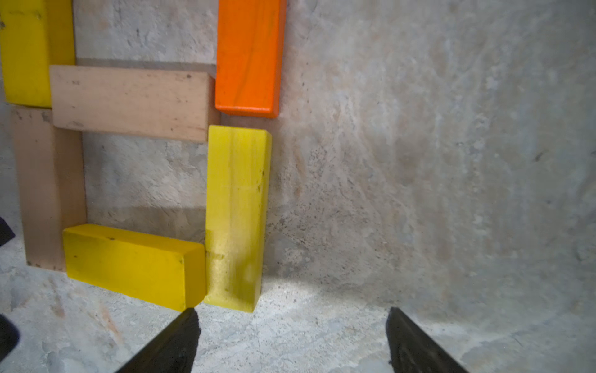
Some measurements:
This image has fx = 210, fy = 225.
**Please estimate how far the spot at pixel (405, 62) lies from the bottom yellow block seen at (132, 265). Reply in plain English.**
About 17.1cm, straight-line.

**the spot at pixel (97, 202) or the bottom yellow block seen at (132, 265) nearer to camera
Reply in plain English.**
Should be the bottom yellow block seen at (132, 265).

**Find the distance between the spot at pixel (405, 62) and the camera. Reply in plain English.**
The spot at pixel (405, 62) sits about 10.2cm away.

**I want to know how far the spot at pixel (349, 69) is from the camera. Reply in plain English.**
The depth is 10.6cm.

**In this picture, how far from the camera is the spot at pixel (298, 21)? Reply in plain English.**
About 10.5cm from the camera.

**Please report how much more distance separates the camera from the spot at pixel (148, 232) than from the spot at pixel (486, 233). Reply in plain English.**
Approximately 2.6cm.

